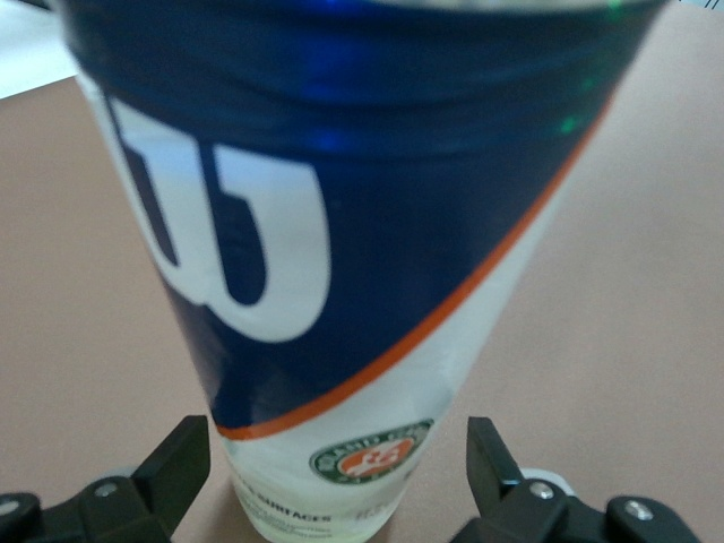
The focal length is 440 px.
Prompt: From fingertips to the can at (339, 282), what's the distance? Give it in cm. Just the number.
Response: 9.9

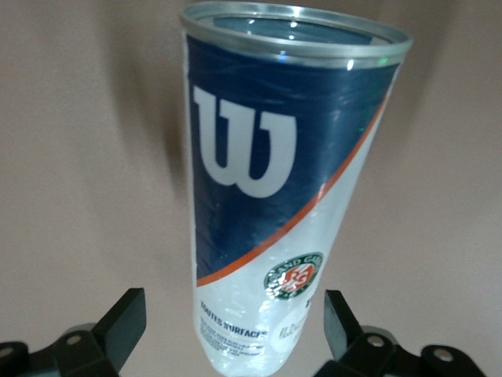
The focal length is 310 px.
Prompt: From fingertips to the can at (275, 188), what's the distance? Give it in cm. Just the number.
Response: 9.3

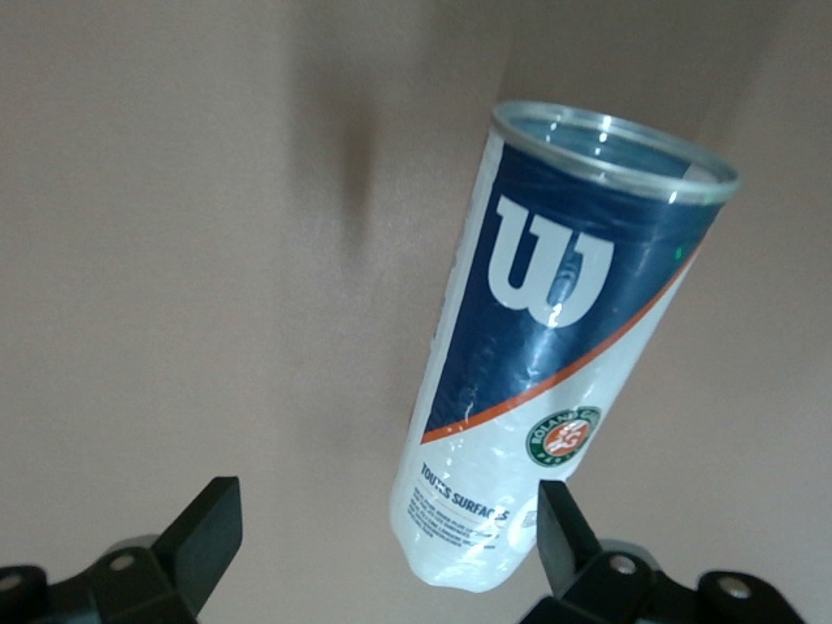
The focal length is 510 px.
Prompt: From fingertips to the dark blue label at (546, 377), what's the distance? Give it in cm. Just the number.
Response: 6.7

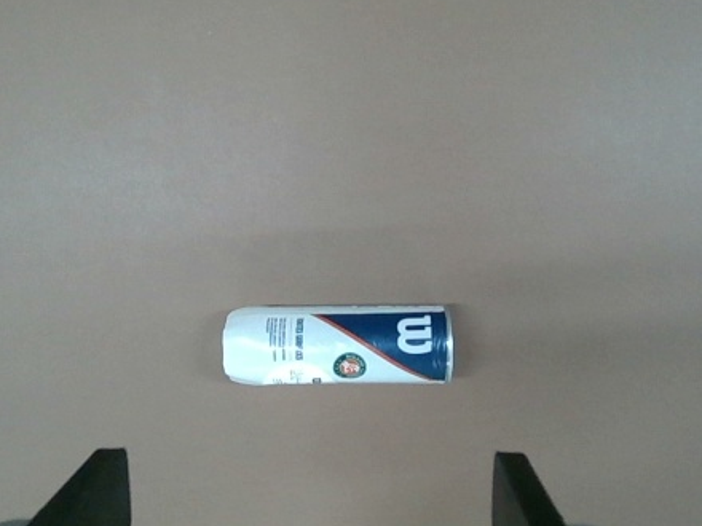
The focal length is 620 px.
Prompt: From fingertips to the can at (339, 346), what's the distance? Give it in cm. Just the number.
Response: 39.6

